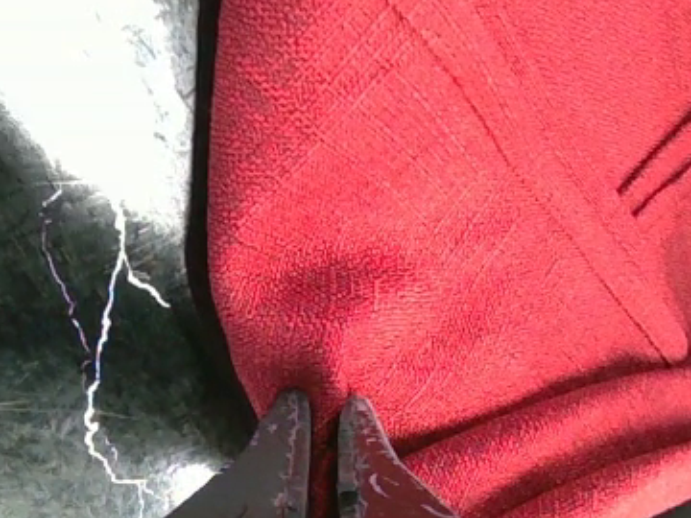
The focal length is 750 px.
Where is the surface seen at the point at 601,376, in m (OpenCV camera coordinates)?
(0.068, 0.031, 0.197)

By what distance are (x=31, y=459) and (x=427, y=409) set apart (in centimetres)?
8.2

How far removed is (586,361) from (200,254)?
108 millimetres

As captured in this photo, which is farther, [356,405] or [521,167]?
[521,167]

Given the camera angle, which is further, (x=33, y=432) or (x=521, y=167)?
(x=521, y=167)

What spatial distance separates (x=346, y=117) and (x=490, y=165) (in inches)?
1.48

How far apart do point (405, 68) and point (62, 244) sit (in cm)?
6.6

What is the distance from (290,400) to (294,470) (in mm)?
33

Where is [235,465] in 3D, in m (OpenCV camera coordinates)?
(-0.015, 0.028, 0.101)

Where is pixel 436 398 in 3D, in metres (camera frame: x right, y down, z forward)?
(0.020, 0.031, 0.166)

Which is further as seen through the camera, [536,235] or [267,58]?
[536,235]

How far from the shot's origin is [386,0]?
126 mm

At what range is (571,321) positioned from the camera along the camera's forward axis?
18.4cm

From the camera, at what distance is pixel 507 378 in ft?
0.58

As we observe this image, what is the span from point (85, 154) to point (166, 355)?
41 mm

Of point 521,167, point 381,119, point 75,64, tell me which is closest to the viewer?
point 75,64

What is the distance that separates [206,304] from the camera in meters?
0.14

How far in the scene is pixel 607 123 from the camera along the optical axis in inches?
6.78

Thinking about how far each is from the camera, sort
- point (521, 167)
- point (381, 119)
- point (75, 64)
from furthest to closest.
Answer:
point (521, 167) > point (381, 119) > point (75, 64)

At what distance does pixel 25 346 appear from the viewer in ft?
0.41

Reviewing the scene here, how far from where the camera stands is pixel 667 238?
0.20 m

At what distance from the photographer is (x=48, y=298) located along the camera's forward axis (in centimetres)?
12.4

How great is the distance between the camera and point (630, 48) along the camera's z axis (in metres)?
0.17
